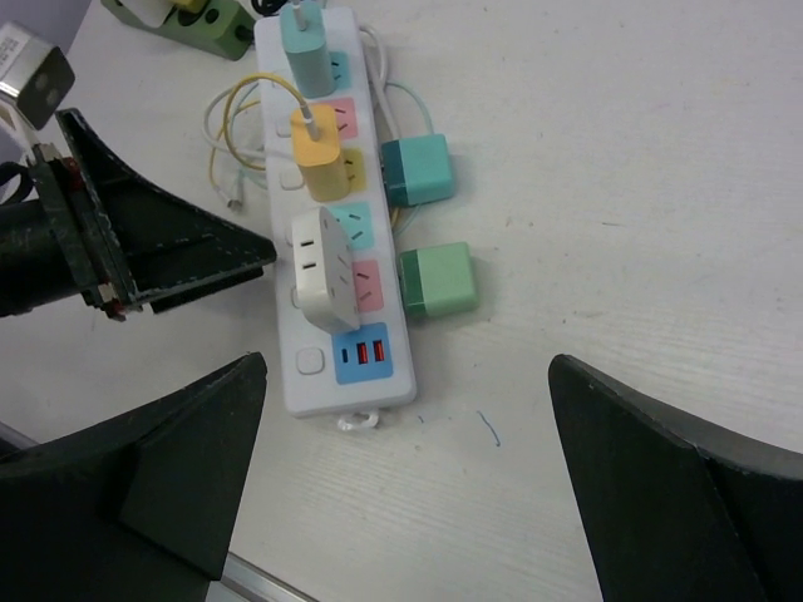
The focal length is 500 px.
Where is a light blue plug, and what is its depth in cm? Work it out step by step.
Location: (305, 31)
Edge pixels: (285, 52), (326, 45)
Apparent size = sqrt((326 - 285)^2 + (52 - 45)^2) = 42 px
True size ≈ 2.6 cm
Distance = focal length * true size / apparent size = 500 * 2.6 / 42 = 31.0 cm
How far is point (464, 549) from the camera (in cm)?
28.3
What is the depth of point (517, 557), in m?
0.272
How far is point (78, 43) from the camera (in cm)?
62.6
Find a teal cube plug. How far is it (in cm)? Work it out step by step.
Location: (415, 169)
Edge pixels: (383, 177), (450, 164)
Apparent size = sqrt((450 - 383)^2 + (177 - 164)^2) = 68 px
True size ≈ 4.6 cm
Distance = focal length * true size / apparent size = 500 * 4.6 / 68 = 33.8 cm
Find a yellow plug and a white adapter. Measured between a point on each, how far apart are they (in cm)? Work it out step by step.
Yellow plug: pixel (319, 151), depth ≈ 28.7 cm
White adapter: pixel (321, 266), depth ≈ 24.8 cm
Offset across the image ≈ 7.1 cm
Depth offset = 28.7 - 24.8 = 3.9 cm
Total distance = sqrt(offset across the image^2 + depth offset^2) = sqrt(7.1^2 + 3.9^2) = 8.1 cm
